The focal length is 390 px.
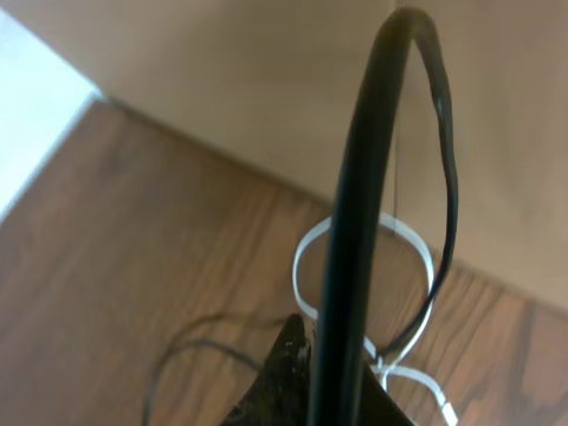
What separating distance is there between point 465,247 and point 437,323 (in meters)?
0.07

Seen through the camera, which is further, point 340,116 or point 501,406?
point 501,406

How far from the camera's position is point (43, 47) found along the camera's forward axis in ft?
1.39

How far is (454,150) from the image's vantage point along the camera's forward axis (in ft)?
0.62

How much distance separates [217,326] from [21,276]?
0.25 metres

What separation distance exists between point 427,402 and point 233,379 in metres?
0.17

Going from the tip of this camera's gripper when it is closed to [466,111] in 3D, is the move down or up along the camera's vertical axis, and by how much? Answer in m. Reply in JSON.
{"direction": "up", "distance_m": 0.078}

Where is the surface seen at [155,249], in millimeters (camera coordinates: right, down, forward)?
(-136, 38, 417)

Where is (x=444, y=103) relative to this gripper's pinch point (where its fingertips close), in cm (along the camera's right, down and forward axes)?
(6.3, -8.1, 6.5)

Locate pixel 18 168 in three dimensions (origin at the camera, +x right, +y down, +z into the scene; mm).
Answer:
(-308, -52, 462)

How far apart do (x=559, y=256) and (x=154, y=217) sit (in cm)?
37.4

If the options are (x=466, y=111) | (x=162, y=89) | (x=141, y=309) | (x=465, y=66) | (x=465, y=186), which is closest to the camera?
(x=465, y=66)

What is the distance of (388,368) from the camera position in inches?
12.41

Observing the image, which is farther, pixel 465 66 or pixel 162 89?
pixel 162 89

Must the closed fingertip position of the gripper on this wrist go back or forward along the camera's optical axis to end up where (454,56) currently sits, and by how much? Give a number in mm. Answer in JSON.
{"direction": "forward", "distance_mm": 41}

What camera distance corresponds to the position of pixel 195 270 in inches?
15.56

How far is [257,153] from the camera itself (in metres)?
0.37

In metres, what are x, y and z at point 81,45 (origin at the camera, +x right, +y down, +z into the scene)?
(-0.185, -0.153, 0.360)

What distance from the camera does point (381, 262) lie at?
34.6cm

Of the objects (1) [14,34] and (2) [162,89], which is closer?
(2) [162,89]

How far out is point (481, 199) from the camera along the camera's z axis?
217 millimetres

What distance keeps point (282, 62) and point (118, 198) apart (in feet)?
1.03

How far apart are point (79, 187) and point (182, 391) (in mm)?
273

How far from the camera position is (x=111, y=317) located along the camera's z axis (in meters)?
0.40

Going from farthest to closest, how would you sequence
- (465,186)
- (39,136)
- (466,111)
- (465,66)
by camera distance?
1. (39,136)
2. (465,186)
3. (466,111)
4. (465,66)

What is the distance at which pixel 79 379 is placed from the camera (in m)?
0.39

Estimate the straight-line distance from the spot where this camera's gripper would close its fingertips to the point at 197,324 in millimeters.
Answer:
303
